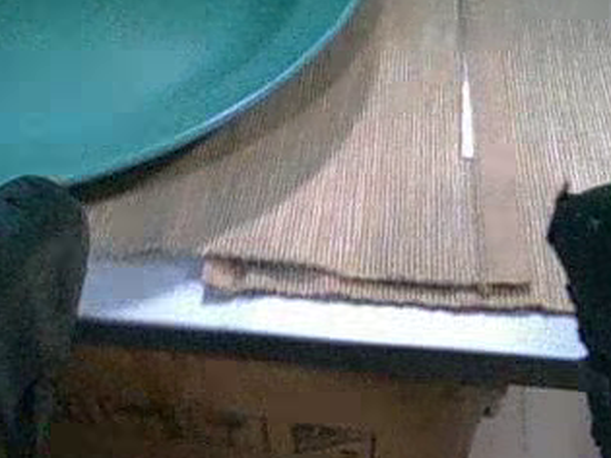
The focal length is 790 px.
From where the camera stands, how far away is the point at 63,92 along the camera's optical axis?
258 millimetres

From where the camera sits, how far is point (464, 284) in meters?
0.211

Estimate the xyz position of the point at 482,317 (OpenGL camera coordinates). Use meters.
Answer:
(0.044, -0.022, -0.207)

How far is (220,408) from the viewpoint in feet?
1.537

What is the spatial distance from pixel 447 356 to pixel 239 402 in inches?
10.64

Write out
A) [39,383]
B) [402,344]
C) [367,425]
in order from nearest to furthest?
1. [39,383]
2. [402,344]
3. [367,425]

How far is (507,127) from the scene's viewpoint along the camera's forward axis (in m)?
0.243

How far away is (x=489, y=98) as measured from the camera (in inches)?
9.90

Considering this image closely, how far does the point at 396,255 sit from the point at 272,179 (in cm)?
4.4

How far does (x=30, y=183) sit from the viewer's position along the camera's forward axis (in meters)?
0.096

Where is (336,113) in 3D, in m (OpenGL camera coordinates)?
(0.010, 0.037, -0.250)

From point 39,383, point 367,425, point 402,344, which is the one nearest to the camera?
point 39,383

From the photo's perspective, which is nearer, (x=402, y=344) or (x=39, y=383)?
(x=39, y=383)

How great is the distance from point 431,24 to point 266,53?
66 millimetres

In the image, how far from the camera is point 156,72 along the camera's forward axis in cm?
26.0

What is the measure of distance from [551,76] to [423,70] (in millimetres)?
41

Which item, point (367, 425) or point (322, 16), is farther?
point (367, 425)

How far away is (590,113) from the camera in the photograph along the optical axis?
0.245m

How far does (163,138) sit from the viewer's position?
0.712 feet

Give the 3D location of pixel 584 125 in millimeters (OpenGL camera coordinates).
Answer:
(85, 32, -243)

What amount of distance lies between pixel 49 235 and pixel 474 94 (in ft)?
0.623

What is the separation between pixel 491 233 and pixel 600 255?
5.05 inches

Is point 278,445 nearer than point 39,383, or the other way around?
point 39,383
